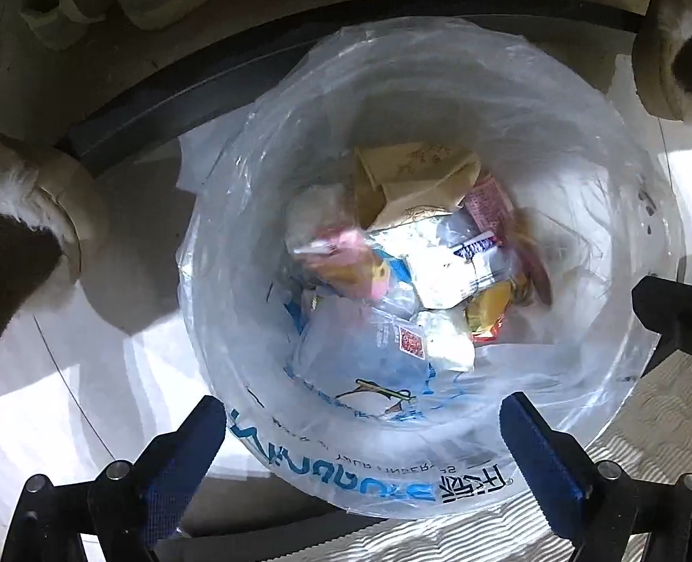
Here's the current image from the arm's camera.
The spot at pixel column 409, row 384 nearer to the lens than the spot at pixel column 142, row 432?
yes
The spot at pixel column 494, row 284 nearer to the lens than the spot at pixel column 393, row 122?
no
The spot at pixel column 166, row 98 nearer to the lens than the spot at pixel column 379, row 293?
yes
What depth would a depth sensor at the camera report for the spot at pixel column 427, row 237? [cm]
25
